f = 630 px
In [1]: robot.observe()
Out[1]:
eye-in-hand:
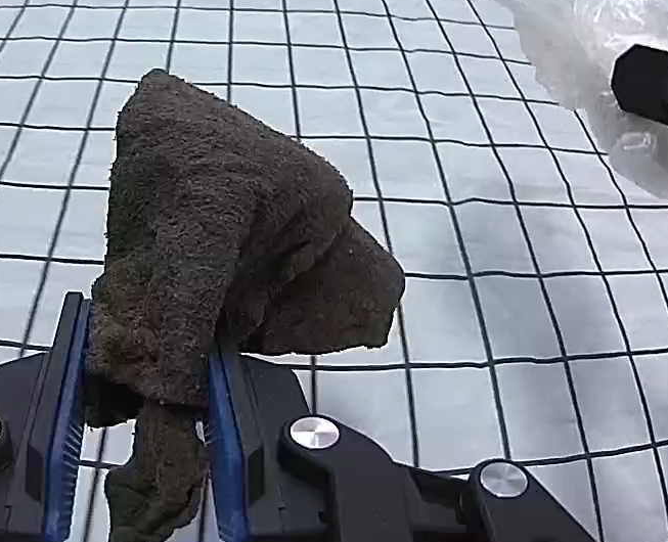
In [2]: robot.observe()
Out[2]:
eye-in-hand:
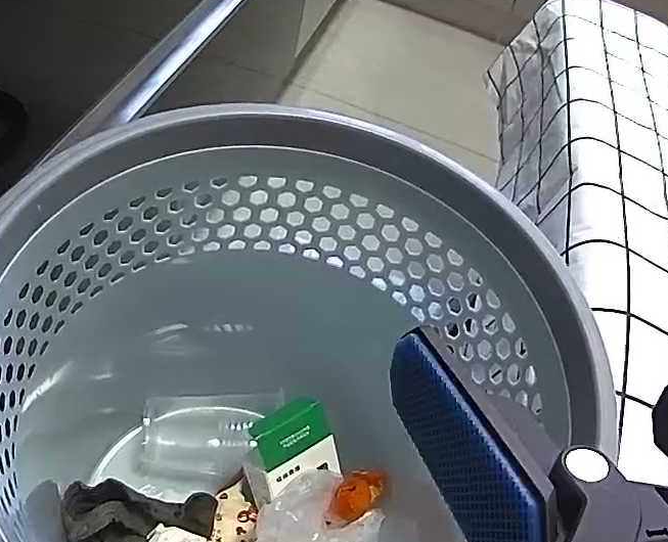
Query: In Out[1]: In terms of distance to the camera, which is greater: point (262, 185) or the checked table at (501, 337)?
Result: The checked table at (501, 337)
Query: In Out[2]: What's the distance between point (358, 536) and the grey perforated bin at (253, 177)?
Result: ~220 millimeters
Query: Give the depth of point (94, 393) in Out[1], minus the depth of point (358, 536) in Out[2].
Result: -247 millimeters
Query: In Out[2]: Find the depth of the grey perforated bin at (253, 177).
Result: ~312 millimeters
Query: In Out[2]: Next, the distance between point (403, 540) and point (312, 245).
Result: ~184 millimeters
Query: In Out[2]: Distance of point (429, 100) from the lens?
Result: ~1131 millimeters
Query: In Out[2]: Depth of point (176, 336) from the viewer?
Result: ~369 millimeters
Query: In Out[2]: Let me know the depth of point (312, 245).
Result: ~345 millimeters
